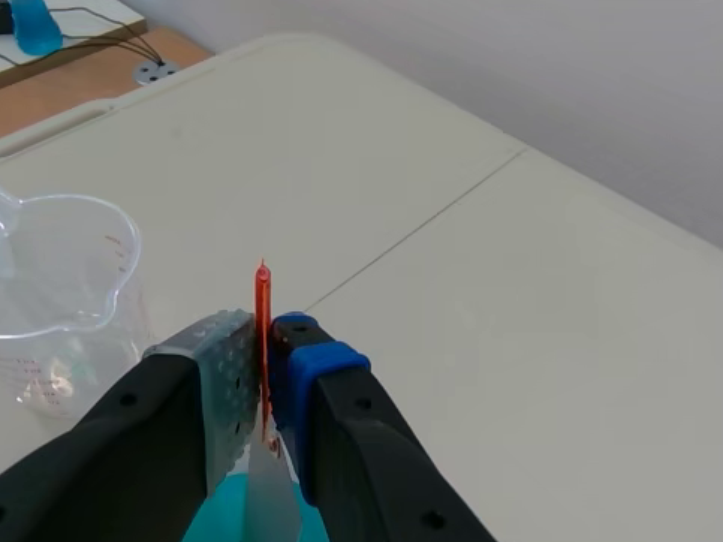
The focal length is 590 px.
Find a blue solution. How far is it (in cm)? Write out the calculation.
Location: (36, 29)
Endpoints: (14, 28), (51, 16)
Span in pixels = √((51 − 14)² + (28 − 16)²) = 39 px
Physical span ≈ 5.9 cm
Distance = focal length × physical span ÷ span in pixels = 590 × 5.9 ÷ 39 = 89.3 cm
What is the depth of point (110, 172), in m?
0.44
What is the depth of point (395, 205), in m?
0.43
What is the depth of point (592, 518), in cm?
30.0
